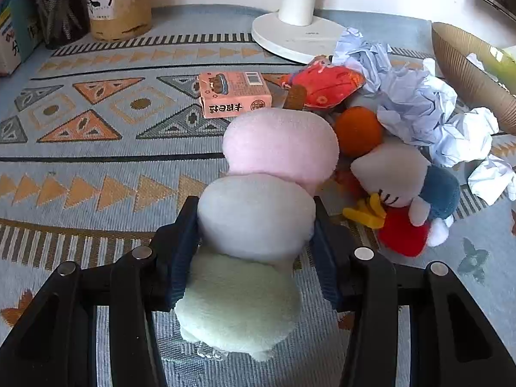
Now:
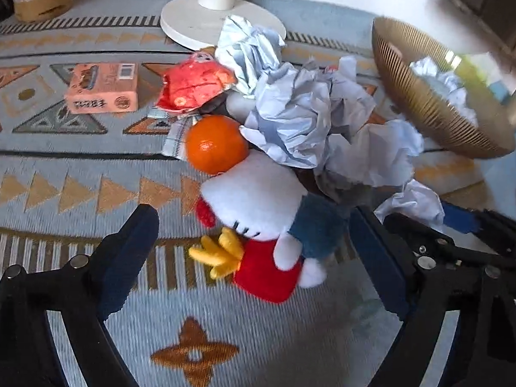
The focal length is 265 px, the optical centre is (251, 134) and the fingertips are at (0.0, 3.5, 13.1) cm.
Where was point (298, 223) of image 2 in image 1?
[427, 188]
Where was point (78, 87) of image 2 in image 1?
[211, 92]
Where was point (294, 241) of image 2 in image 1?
[424, 203]
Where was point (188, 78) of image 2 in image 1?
[323, 80]
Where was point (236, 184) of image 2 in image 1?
[381, 160]
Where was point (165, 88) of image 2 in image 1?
[292, 92]
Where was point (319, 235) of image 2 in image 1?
[445, 195]
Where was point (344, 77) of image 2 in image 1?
[430, 75]
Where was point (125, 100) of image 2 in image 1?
[261, 103]
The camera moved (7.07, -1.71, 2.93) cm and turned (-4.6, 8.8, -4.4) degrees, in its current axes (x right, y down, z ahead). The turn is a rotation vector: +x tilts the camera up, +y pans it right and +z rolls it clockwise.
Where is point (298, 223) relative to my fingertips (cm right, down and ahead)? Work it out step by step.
Match in image 1: (427, 188)
Lens distortion: too large to triangulate
Depth by eye ≈ 13.2 cm
Right of the camera ≈ 2.5 cm
Down from the camera ≈ 4.7 cm
Offset = (right, down, depth) - fingertips = (2.5, 4.7, 13.2) - (0.0, 3.5, 13.1) = (2.5, 1.2, 0.1) cm
Would the fingertips close on that exact spot? maybe
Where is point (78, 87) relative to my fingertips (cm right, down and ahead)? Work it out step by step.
Match in image 1: (211, 92)
Lens distortion: too large to triangulate
Depth by eye ≈ 16.3 cm
Right of the camera ≈ -12.8 cm
Down from the camera ≈ -3.5 cm
Offset = (right, down, depth) - fingertips = (-12.8, -3.5, 16.3) - (0.0, 3.5, 13.1) = (-12.8, -7.0, 3.2) cm
Would the fingertips close on that exact spot? no
